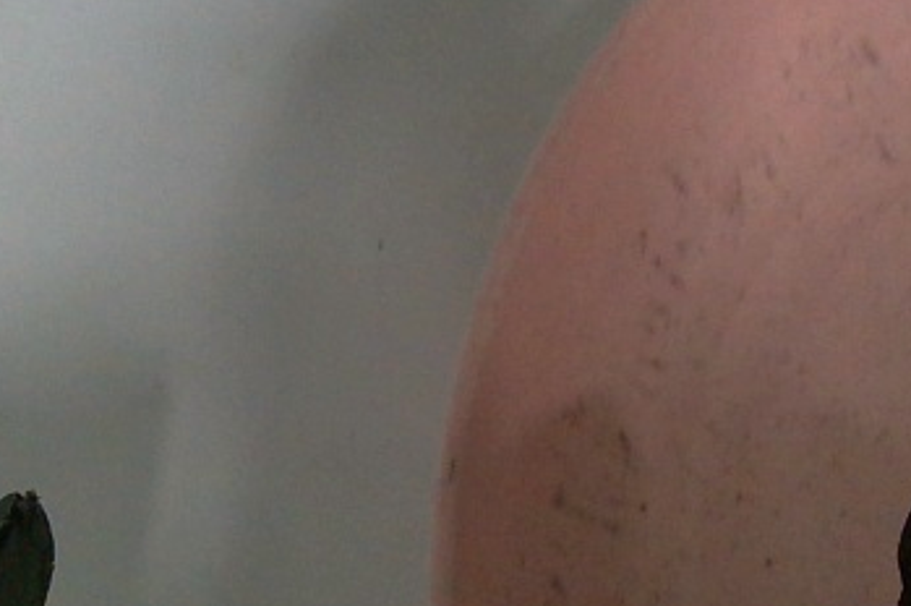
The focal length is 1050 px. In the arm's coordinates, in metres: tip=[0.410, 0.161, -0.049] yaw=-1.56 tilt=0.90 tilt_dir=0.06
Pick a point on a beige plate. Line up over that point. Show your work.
Beige plate: at (847, 254)
Going straight down, the gripper lands at: (445, 515)
Error right in the picture ≈ 0.054 m
Error up in the picture ≈ 0.038 m
Picture right, in the arm's axes = (cos(yaw), sin(yaw)) = (cos(-1.56), sin(-1.56)) = (0.011, -1.000)
Picture up, in the arm's axes = (-sin(yaw), cos(yaw)) = (1.000, 0.011)
Move = error right × picture right + error up × picture up = 0.054 × (0.011, -1.000) + 0.038 × (1.000, 0.011) = (0.039, -0.054) m
New position = tip + move = (0.410, 0.161) + (0.039, -0.054) = (0.449, 0.107) m
Length of the move = √(0.039² + (-0.054)²) = 0.067 m
Already lined up (within 0.02 m)? 0.067 ≥ 0.02, so no
